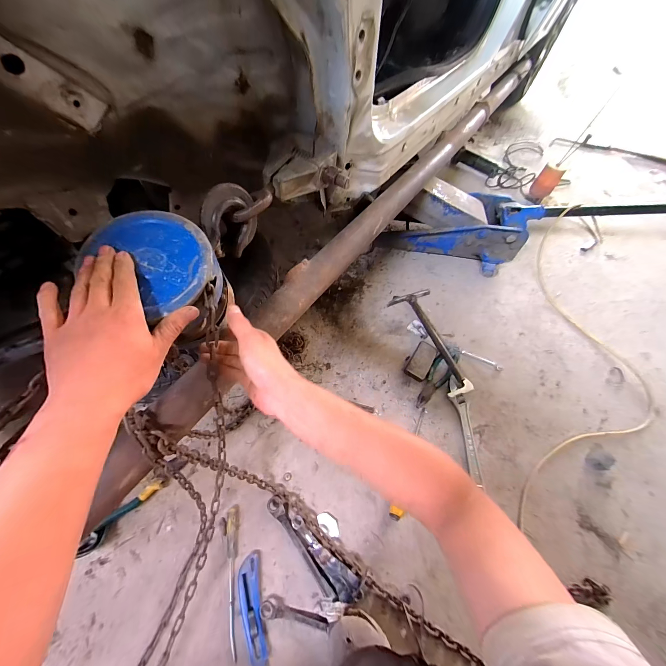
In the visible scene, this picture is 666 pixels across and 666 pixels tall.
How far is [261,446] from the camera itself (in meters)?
0.67

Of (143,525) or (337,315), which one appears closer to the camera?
(143,525)

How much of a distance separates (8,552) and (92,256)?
25.7 centimetres

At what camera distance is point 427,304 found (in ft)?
3.00

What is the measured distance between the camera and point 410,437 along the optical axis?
1.026ft

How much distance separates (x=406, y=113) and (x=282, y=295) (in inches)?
20.58

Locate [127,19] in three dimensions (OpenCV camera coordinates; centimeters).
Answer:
(-25.1, -38.4, 34.5)

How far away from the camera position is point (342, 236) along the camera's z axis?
22.83 inches

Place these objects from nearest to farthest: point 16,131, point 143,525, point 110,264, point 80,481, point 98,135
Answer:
point 80,481 < point 110,264 < point 16,131 < point 98,135 < point 143,525

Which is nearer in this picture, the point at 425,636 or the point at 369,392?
the point at 425,636

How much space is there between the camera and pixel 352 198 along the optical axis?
64.8cm

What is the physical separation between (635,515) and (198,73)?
4.022 ft

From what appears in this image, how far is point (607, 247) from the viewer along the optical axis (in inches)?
42.67

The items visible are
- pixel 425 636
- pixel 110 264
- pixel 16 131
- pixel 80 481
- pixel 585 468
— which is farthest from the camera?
pixel 585 468

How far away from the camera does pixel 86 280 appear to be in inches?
10.88

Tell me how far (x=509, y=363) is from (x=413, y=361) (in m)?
0.29

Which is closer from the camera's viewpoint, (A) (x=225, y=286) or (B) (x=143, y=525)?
(A) (x=225, y=286)

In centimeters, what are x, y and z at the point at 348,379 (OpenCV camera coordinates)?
(4.3, 12.8, 77.1)

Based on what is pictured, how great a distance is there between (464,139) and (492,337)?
2.092ft

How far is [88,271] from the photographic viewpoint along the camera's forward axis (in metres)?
0.28

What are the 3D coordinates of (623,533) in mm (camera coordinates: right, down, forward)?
(644, 445, 626)

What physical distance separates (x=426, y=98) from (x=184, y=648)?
124.2 cm

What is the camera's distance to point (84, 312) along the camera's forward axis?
25.7 centimetres
